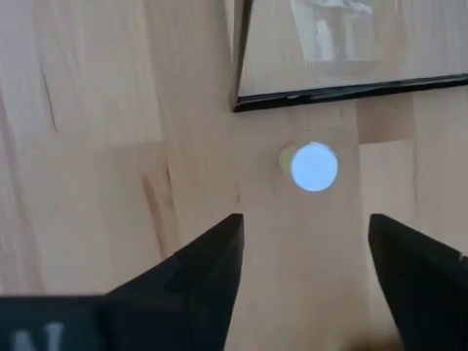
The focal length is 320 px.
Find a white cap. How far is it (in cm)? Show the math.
Position in the image: (314, 166)
Opposite edges: (304, 188), (325, 145)
Size in the image = sqrt((325 - 304)^2 + (188 - 145)^2) = 48 px
True size ≈ 2.6 cm
Depth = focal length * true size / size in the image = 320 * 2.6 / 48 = 17.3 cm
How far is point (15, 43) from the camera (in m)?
0.197
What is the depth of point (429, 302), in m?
0.071
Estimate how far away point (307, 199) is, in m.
0.239
